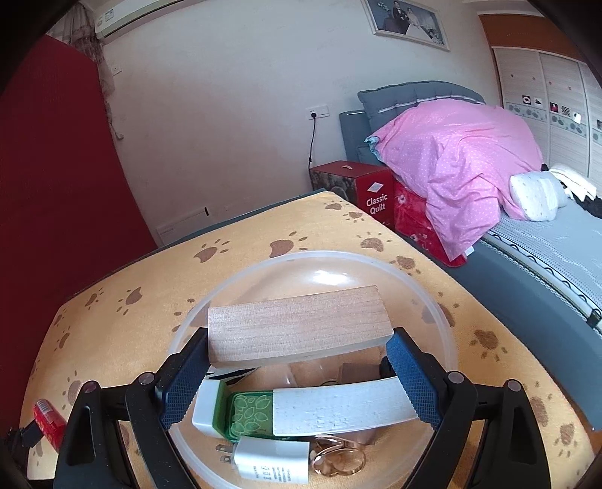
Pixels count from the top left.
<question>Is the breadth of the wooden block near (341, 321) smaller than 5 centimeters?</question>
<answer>Yes</answer>
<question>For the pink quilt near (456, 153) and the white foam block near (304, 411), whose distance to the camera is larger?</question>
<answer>pink quilt</answer>
